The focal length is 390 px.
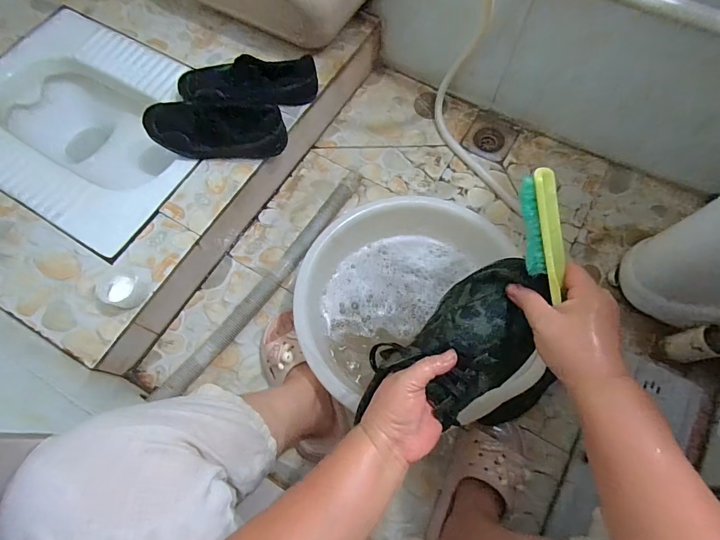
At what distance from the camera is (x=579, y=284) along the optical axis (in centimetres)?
34.1

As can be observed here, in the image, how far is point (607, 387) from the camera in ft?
0.983

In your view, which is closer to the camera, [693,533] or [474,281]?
[693,533]

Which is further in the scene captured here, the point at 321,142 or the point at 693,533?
the point at 321,142

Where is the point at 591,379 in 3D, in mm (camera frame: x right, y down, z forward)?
(177, 85, 306)

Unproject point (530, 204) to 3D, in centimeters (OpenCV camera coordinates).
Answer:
(13.8, -5.3, 32.7)

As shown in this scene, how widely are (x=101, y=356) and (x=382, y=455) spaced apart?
0.489m

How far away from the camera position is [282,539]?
0.277 meters

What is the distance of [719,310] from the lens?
602 millimetres

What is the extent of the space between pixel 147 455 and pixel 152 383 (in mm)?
430

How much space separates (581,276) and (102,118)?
1.124 m

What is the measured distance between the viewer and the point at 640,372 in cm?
67.7

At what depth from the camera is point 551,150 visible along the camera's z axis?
35.72 inches

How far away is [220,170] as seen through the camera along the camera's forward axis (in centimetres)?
71.8

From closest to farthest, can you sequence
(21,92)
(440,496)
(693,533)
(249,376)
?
(693,533) < (440,496) < (249,376) < (21,92)

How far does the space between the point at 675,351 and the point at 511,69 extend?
598mm

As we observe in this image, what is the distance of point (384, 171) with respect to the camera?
0.855 metres

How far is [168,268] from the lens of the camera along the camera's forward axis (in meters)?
0.643

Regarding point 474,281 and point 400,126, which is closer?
point 474,281

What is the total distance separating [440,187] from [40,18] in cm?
93.4

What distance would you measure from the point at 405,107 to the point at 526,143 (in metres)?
0.279

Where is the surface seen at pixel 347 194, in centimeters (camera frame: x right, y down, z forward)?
(-2.7, -15.1, 80.0)

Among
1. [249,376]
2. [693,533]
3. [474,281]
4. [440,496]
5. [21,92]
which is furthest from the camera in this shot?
[21,92]
